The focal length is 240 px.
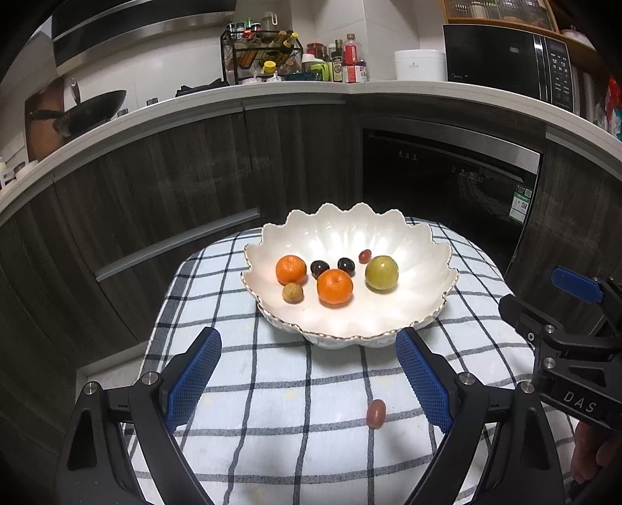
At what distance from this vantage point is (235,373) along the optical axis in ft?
0.793

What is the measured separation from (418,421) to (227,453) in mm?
187

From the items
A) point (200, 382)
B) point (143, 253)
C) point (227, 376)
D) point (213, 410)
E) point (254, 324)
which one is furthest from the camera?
point (143, 253)

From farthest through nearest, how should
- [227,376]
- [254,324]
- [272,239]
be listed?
[272,239]
[254,324]
[227,376]

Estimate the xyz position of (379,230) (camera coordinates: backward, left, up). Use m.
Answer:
(-0.401, -0.123, 0.058)

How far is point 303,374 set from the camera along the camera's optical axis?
0.240 metres

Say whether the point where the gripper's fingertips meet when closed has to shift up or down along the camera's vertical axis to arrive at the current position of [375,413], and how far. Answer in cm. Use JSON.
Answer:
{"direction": "down", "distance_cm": 10.2}

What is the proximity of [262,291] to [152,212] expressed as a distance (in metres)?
0.501

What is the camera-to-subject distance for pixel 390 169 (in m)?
0.710

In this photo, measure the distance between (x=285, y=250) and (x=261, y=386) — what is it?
0.218 meters

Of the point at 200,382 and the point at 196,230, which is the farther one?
the point at 196,230

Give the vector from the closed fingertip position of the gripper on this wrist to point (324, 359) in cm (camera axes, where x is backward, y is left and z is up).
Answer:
(-12.4, -1.8, -7.2)

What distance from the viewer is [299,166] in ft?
2.429

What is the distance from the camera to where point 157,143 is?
47.3cm

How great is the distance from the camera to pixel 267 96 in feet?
1.833

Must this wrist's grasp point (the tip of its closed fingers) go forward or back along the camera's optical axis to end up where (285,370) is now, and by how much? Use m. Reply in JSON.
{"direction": "forward", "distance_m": 0.115}

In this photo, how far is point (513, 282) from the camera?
1.485 ft

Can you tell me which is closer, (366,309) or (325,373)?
(325,373)

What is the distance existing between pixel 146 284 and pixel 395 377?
74.5 centimetres

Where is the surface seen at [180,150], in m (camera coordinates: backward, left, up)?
(-0.521, 0.342, 0.306)

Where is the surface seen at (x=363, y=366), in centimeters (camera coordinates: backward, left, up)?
(-24.4, -6.1, -11.3)

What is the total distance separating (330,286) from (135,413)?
0.261m

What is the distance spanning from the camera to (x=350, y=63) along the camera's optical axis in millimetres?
664

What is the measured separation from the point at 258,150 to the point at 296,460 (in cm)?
71.8

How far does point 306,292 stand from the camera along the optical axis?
1.105ft

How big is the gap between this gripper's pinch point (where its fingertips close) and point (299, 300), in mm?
194

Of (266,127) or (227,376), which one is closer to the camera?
(227,376)
